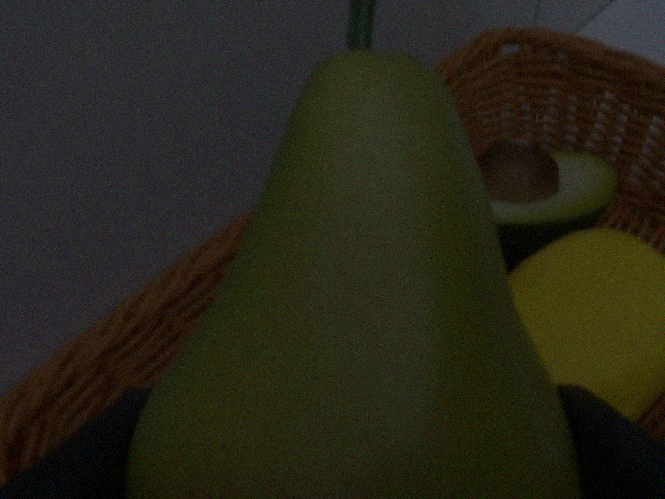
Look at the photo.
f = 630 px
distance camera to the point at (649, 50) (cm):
39.5
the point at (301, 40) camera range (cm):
29.9
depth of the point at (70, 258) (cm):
27.0
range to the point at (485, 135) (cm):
35.7
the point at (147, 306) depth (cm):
27.7
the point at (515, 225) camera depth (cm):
28.1
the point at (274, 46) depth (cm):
29.0
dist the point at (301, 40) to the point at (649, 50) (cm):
23.2
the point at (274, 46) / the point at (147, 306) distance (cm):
13.0
